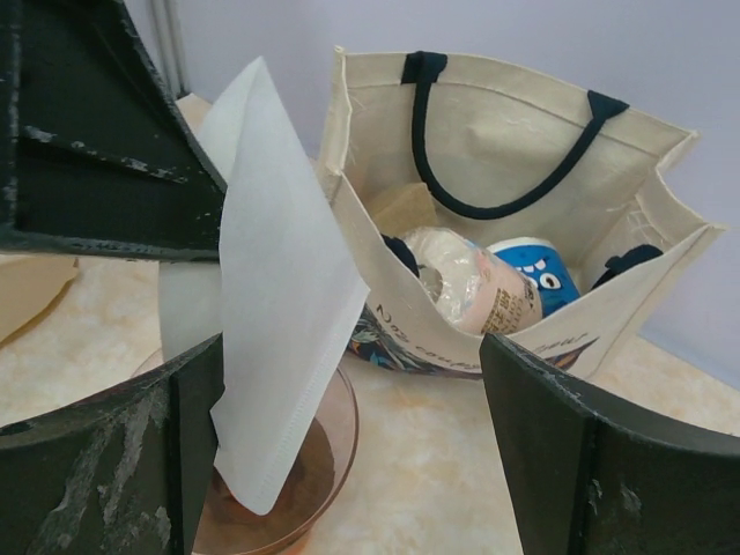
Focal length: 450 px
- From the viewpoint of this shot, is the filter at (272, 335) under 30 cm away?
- yes
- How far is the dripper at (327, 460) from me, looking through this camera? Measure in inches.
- 10.9 in
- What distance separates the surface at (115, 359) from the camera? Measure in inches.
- 17.5 in
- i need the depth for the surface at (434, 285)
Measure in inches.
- 14.8 in
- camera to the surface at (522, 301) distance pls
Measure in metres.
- 0.386 m
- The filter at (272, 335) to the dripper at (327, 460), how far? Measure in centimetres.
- 16.1 cm
